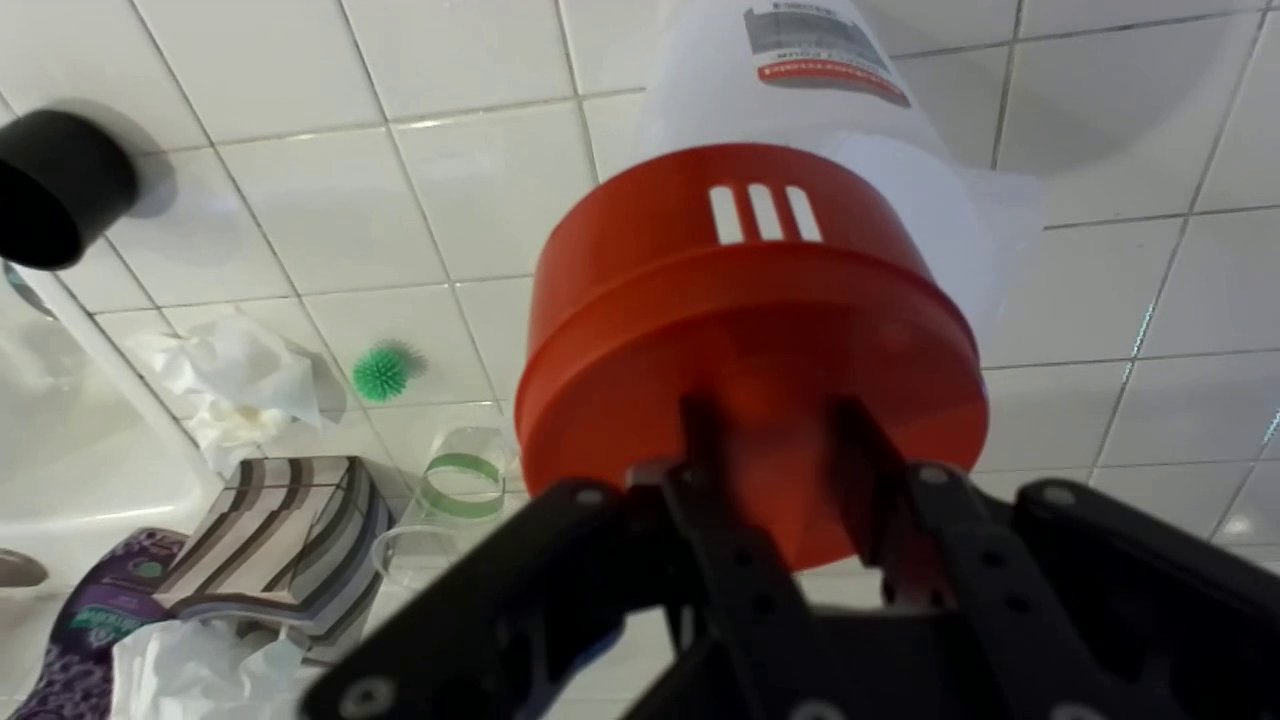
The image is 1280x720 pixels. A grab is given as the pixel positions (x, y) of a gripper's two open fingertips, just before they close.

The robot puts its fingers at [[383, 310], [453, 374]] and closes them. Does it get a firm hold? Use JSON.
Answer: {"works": false, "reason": "misses"}

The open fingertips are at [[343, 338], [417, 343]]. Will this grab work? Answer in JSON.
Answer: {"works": false, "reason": "slips"}

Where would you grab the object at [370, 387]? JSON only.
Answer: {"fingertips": [[349, 360], [422, 367]]}

